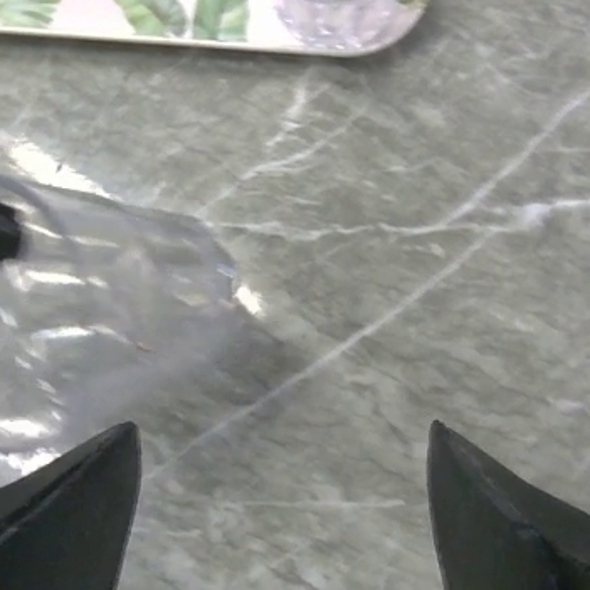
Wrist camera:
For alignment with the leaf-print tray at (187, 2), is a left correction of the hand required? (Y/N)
Y
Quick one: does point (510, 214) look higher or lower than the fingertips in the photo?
higher
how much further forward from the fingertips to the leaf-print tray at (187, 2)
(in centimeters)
~30.3 centimeters
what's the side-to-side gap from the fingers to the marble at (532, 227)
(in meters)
0.126 meters to the right
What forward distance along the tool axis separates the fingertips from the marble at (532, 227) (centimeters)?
~20.1 centimeters
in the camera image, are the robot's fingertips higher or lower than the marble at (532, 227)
lower
